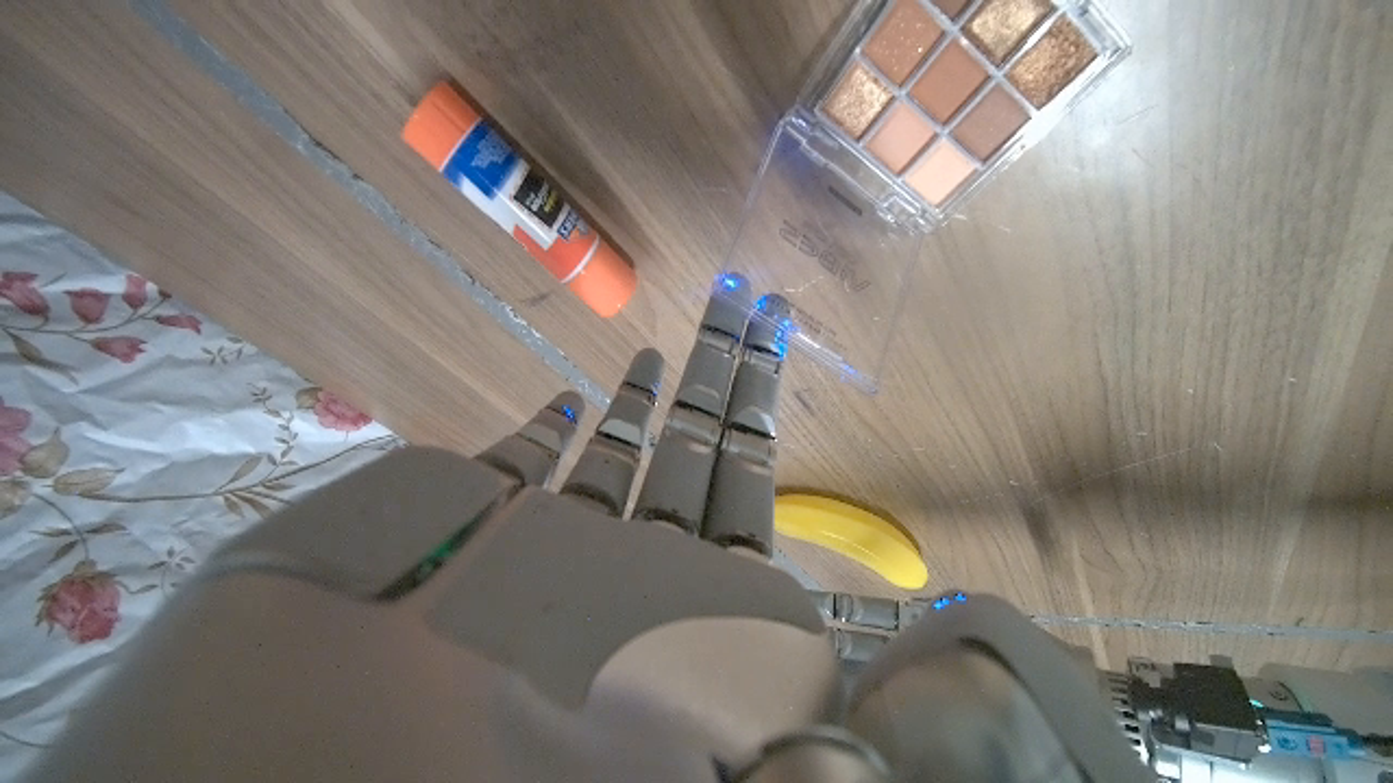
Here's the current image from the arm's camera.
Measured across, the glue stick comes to 0.028 meters.
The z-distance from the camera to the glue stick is 0.189 meters.
